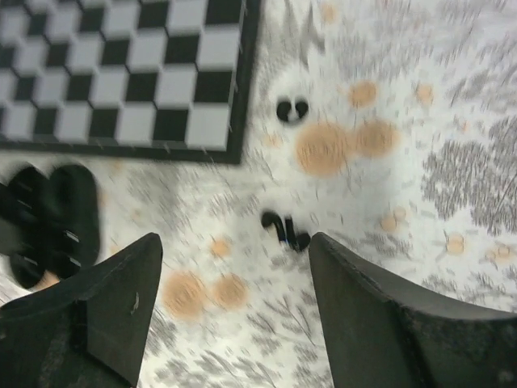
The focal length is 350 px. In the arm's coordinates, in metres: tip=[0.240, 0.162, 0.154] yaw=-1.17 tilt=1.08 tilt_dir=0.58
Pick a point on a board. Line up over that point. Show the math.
Board: at (118, 76)
Where the gripper would land: (291, 250)
Error right in the picture ≈ -0.155 m
Error up in the picture ≈ 0.165 m
Picture right, in the arm's axes = (cos(yaw), sin(yaw)) = (cos(-1.17), sin(-1.17)) = (0.390, -0.921)
Picture up, in the arm's axes = (-sin(yaw), cos(yaw)) = (0.921, 0.390)
Move = error right × picture right + error up × picture up = -0.155 × (0.390, -0.921) + 0.165 × (0.921, 0.390) = (0.092, 0.207) m
Target = tip + move = (0.240, 0.162) + (0.092, 0.207) = (0.332, 0.369) m
Distance to move = √(0.092² + 0.207²) = 0.227 m
Lined up before moving (within 0.02 m)? 0.227 ≥ 0.02, so no
